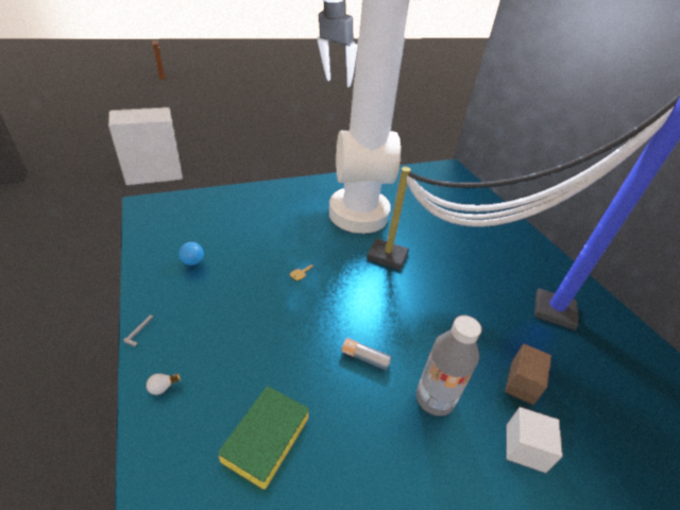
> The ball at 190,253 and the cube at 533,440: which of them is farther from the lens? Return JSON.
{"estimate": "ball"}
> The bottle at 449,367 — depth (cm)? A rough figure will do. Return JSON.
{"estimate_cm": 48}
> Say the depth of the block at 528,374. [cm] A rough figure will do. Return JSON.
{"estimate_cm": 55}
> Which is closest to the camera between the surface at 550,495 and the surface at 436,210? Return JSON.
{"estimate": "surface at 550,495"}
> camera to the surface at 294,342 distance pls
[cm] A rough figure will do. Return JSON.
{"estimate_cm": 62}
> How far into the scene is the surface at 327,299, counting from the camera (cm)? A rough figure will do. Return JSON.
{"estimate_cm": 69}
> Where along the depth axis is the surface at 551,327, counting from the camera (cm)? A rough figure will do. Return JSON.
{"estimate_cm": 68}
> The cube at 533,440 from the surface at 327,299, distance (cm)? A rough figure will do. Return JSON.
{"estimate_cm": 35}
